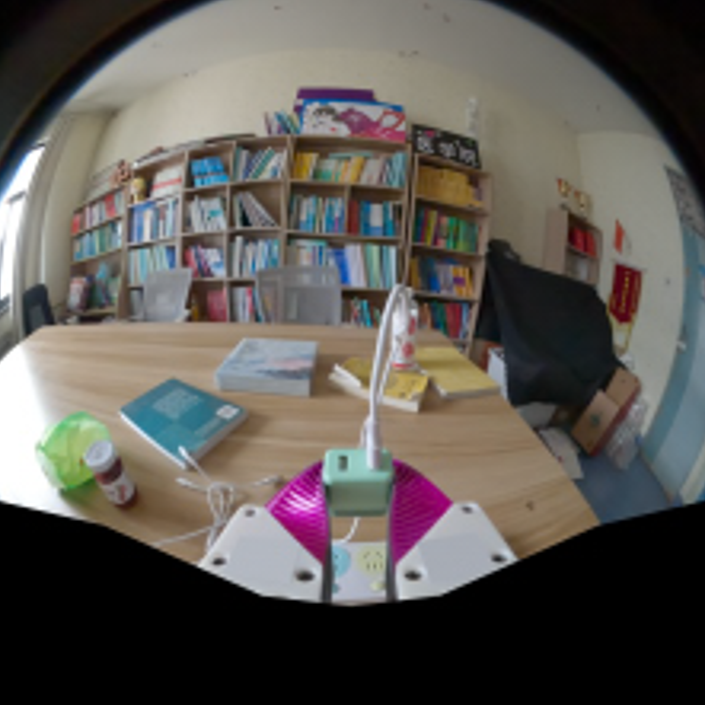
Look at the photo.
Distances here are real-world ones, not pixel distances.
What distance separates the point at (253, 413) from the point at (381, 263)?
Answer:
roughly 1551 mm
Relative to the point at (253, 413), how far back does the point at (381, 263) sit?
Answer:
roughly 1319 mm
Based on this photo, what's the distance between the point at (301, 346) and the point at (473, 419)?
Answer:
roughly 447 mm
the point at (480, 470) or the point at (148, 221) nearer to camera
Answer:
the point at (480, 470)
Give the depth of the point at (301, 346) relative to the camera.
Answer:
roughly 704 mm
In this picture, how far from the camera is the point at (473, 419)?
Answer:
roughly 528 mm
